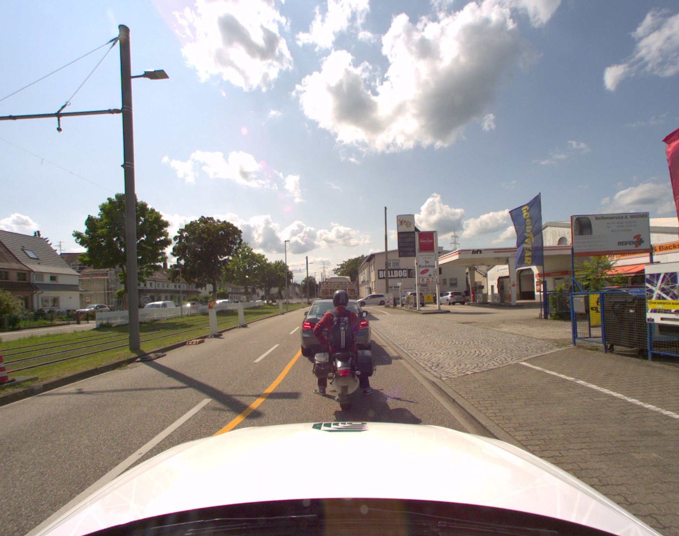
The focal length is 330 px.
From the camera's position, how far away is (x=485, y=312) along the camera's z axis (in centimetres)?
2250

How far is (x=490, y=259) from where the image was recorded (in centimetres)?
3197

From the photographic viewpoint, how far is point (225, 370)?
7008 millimetres

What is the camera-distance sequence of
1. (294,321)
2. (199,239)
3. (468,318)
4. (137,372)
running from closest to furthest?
(137,372) → (468,318) → (294,321) → (199,239)

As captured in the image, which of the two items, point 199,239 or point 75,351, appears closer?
point 75,351

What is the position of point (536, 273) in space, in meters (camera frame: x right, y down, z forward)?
(22.13, 0.68, 37.88)

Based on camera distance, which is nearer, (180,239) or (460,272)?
(180,239)

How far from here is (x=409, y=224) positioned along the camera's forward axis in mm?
25871

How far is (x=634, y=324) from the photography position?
6651mm

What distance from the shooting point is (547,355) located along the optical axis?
710 centimetres

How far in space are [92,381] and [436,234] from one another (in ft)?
76.8

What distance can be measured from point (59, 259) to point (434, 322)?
48383 mm

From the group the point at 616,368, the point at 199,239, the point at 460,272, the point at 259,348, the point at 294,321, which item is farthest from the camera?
the point at 460,272

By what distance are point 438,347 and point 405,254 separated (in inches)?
678

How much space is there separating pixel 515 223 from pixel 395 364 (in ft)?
43.5

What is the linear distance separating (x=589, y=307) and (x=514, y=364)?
334 cm

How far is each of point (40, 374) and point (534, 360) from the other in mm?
10593

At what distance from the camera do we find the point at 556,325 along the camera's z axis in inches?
525

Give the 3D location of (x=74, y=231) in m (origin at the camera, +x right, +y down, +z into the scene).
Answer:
(-18.49, -2.48, 23.32)

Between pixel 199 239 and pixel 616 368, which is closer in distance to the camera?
pixel 616 368

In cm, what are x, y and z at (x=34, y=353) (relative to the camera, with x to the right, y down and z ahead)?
(-1062, 294, 1128)

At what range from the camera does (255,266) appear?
209ft

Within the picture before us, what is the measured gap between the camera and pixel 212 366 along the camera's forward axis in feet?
24.9
